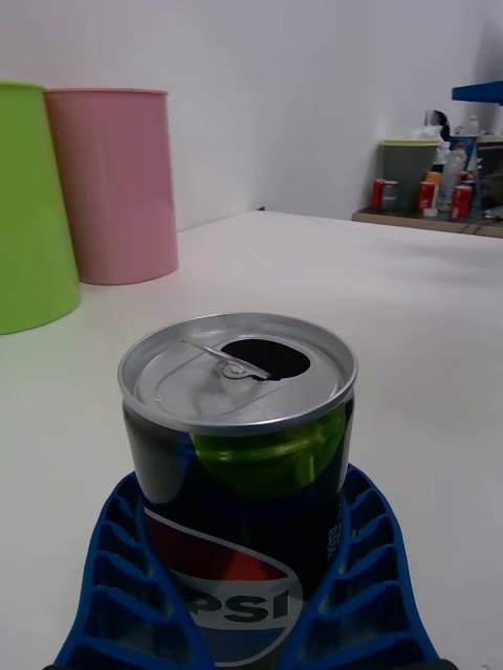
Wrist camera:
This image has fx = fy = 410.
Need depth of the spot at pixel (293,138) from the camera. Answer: 1.028m
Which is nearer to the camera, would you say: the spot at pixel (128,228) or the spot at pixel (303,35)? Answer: the spot at pixel (128,228)
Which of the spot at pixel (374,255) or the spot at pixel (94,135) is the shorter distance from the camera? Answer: the spot at pixel (94,135)
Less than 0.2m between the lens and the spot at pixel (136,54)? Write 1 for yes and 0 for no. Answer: 0
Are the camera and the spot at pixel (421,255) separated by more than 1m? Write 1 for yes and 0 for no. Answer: 0
